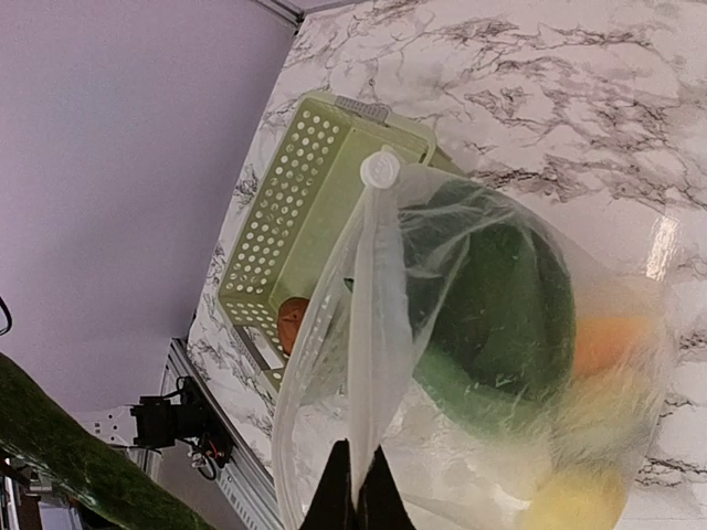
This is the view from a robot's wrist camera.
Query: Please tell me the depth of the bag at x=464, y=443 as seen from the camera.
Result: It's 23.0 cm away.
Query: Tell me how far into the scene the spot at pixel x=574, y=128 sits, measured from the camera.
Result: Roughly 27.7 cm from the viewpoint.
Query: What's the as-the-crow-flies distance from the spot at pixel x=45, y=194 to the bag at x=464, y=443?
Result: Just about 69.3 cm.
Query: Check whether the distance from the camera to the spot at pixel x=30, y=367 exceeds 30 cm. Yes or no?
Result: yes
